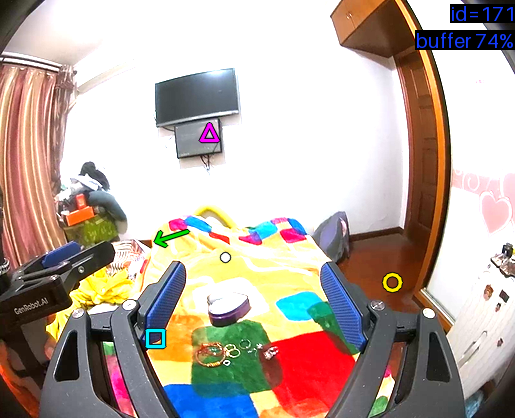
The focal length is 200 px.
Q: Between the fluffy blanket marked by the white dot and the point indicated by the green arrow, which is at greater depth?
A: the point indicated by the green arrow
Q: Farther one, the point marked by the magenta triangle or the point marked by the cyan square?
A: the point marked by the magenta triangle
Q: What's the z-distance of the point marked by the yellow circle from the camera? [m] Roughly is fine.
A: 1.2 metres
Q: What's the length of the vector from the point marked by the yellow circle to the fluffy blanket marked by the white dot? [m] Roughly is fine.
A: 1.3 metres
